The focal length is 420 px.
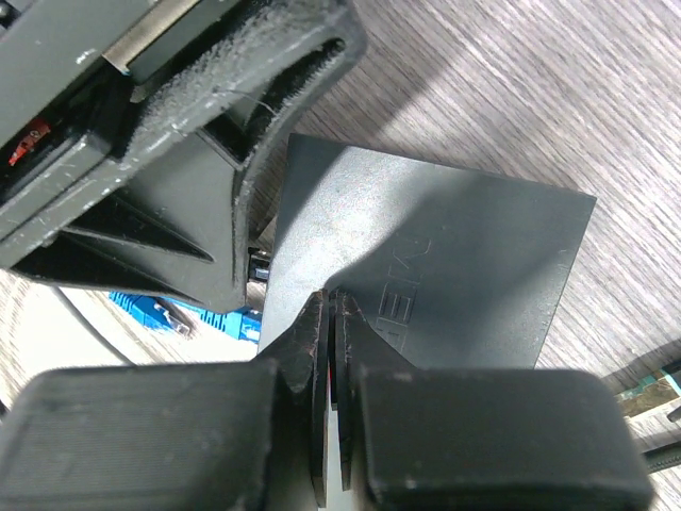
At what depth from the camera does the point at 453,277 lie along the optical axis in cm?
13.7

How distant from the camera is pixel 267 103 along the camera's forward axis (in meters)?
0.09

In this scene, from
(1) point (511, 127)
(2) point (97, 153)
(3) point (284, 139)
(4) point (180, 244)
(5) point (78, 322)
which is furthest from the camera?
(5) point (78, 322)

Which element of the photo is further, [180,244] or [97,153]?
[180,244]

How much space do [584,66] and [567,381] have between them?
139mm

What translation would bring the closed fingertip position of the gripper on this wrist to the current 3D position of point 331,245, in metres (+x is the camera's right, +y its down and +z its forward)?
(-0.001, -0.021, -0.002)

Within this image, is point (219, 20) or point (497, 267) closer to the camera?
point (219, 20)

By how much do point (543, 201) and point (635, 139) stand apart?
0.141ft

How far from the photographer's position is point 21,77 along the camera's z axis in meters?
0.07

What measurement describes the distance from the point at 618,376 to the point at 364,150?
125 mm

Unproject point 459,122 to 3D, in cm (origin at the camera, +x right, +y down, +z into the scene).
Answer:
(4.2, -4.8, 15.0)

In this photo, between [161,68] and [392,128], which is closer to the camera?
[161,68]

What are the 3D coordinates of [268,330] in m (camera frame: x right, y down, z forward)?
(-0.029, 0.030, 0.163)

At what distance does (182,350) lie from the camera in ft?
0.69

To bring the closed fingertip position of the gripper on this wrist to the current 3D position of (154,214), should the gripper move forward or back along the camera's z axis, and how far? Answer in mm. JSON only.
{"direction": "back", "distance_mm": 36}

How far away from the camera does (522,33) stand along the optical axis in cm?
13.8

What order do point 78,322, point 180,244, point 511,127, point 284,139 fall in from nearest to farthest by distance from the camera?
point 180,244 < point 511,127 < point 284,139 < point 78,322

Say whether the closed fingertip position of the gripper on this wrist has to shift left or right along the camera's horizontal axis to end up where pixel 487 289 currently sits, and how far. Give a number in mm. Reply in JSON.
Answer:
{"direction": "right", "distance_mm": 50}

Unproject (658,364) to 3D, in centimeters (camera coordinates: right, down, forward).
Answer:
(11.4, 3.9, 14.8)

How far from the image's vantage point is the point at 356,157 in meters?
0.14

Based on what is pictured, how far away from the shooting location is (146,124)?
81 mm

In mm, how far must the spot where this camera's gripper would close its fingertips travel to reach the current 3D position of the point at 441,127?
76

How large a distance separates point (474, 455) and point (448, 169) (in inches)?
4.39

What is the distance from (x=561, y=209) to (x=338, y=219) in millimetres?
70

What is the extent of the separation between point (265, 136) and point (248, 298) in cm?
11.3

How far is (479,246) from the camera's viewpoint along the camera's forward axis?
133mm

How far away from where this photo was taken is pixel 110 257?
0.12 meters
